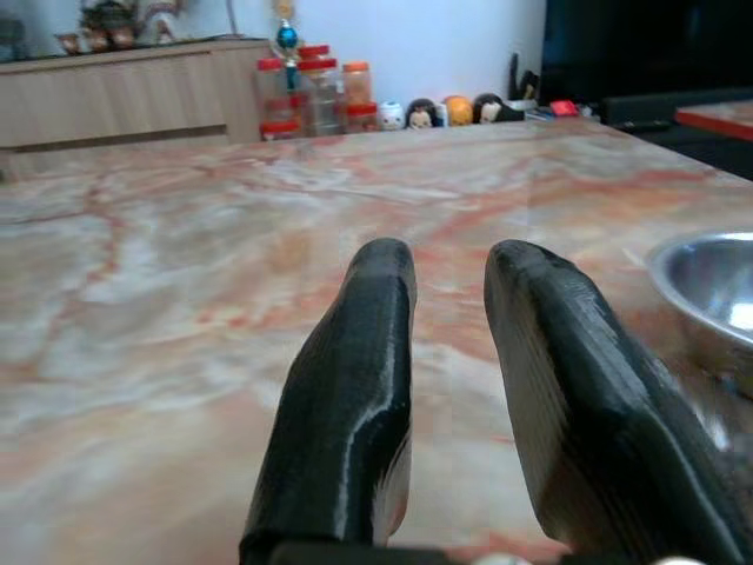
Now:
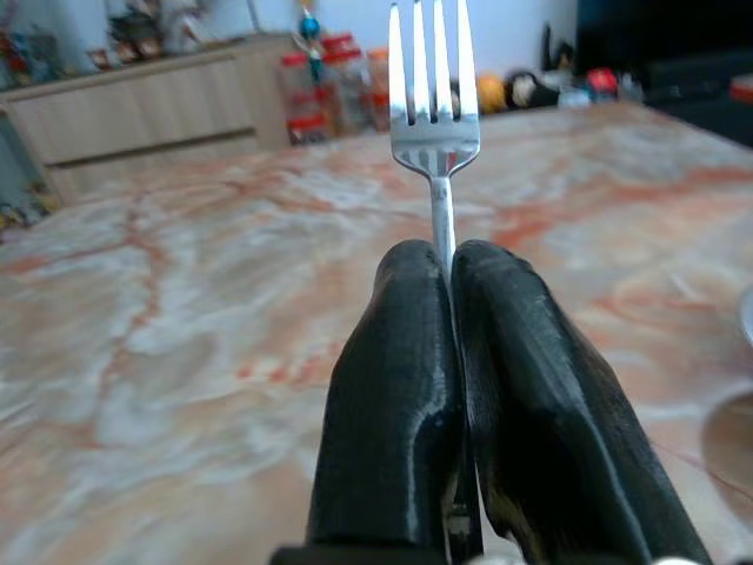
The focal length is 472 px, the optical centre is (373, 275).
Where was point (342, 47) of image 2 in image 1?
[319, 57]
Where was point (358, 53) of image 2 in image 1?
[333, 64]
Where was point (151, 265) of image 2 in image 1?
[111, 231]
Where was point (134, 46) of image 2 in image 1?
[108, 35]
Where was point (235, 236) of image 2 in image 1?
[201, 209]
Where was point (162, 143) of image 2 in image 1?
[130, 133]
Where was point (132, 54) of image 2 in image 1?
[104, 43]
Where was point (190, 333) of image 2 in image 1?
[148, 287]
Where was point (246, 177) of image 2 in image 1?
[215, 162]
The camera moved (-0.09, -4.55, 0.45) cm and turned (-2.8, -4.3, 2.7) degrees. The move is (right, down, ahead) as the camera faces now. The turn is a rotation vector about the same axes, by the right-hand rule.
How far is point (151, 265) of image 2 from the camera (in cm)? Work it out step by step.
In image 1: (111, 231)
Lens distortion: small
Corrected for the turn = (111, 231) rotated by (2.8, 4.3, -2.7) degrees = (152, 221)
Shift in y = 221 − 265 = -44 px
Pixels from centre = 221 − 275 = -54 px
Depth = (focal length × move down − pixels from centre × move ahead) / shift = (472 × (-4.55) − (-54) × 0.45) / (-44) = (-2147.6 − (-24.3)) / (-44) = -2123.3 / (-44) = 48.3 cm
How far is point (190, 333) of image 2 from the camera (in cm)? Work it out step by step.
In image 1: (148, 287)
Lens distortion: small
Corrected for the turn = (148, 287) rotated by (2.8, 4.3, -2.7) degrees = (190, 273)
Shift in y = 273 − 333 = -60 px
Pixels from centre = 273 − 275 = -2 px
Depth = (focal length × move down − pixels from centre × move ahead) / shift = (472 × (-4.55) − (-2) × 0.45) / (-60) = (-2147.6 − (-0.9)) / (-60) = -2146.7 / (-60) = 35.8 cm
